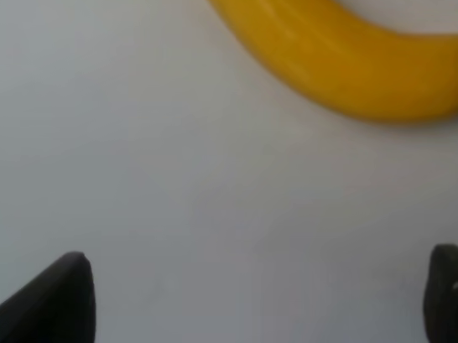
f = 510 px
the yellow banana lateral offset relative to the gripper: 47 mm right
the yellow banana vertical misalignment, end effector frame: 24 mm up
forward reach from the jaw tips to the yellow banana: 95 mm
